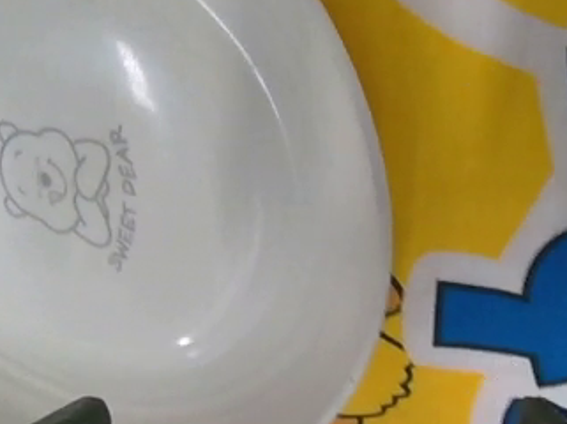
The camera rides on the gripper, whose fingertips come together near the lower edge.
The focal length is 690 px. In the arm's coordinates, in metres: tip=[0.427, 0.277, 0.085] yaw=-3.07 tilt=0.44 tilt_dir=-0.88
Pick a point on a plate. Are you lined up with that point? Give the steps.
Plate: at (75, 166)
Where the gripper would land: (347, 332)
Error right in the picture ≈ -0.083 m
Error up in the picture ≈ 0.031 m
Picture right, in the arm's axes = (cos(yaw), sin(yaw)) = (cos(-3.07), sin(-3.07)) = (-0.997, -0.072)
Picture up, in the arm's axes = (-sin(yaw), cos(yaw)) = (0.072, -0.997)
Move = error right · picture right + error up · picture up = -0.083 · (-0.997, -0.072) + 0.031 · (0.072, -0.997) = (0.085, -0.025) m
Goal = tip + move = (0.427, 0.277) + (0.085, -0.025) = (0.512, 0.252) m
Length of the move = √(0.085² + (-0.025)²) = 0.089 m
Lined up (within 0.02 m)? 0.089 ≥ 0.02, so no
